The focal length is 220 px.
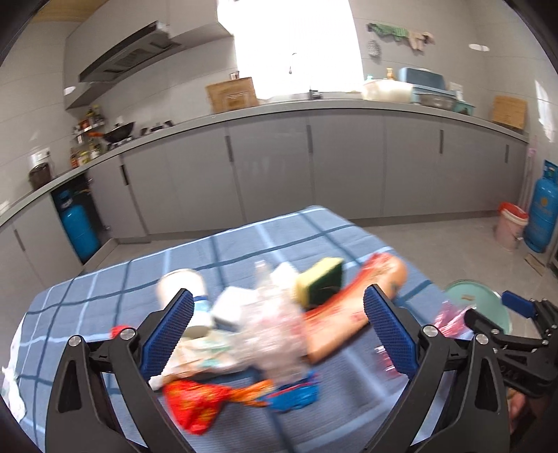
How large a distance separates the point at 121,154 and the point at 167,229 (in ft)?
2.124

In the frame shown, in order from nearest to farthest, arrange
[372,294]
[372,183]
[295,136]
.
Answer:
1. [372,294]
2. [295,136]
3. [372,183]

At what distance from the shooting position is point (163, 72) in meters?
1.284

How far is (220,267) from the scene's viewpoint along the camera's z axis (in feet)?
1.198

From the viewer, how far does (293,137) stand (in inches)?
41.15

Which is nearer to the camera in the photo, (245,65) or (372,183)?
(372,183)

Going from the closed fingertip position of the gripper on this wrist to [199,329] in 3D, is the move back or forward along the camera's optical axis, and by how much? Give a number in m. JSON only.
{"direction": "forward", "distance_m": 0.082}

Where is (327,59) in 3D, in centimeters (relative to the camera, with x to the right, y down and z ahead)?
(38.3, -126.9, 120.5)

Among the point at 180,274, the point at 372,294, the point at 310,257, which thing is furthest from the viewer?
the point at 310,257

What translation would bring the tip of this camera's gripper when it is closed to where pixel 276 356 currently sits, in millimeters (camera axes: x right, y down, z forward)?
(0, 60, 9)

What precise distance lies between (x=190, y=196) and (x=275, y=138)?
635 millimetres

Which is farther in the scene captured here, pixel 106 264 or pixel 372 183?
pixel 106 264

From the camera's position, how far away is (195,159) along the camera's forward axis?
1.140m

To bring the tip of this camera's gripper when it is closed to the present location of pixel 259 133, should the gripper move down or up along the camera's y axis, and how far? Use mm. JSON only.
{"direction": "up", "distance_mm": 531}

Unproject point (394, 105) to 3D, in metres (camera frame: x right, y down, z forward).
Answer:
(0.628, -0.655, 0.877)

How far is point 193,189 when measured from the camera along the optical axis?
1236 mm

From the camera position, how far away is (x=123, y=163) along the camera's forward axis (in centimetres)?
116.2

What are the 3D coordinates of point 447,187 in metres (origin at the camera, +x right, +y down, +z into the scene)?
(1.128, -0.274, 1.068)

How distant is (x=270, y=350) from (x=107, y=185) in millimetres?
1737

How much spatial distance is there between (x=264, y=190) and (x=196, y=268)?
896 millimetres

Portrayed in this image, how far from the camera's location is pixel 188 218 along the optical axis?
1348 mm

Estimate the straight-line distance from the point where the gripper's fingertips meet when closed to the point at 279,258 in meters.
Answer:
0.241

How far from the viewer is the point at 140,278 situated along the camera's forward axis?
1.166 feet

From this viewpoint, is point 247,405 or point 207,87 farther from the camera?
point 207,87

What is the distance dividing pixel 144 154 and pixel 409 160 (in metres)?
1.617

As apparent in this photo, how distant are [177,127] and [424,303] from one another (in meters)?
1.304

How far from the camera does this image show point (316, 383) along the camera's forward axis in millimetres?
179
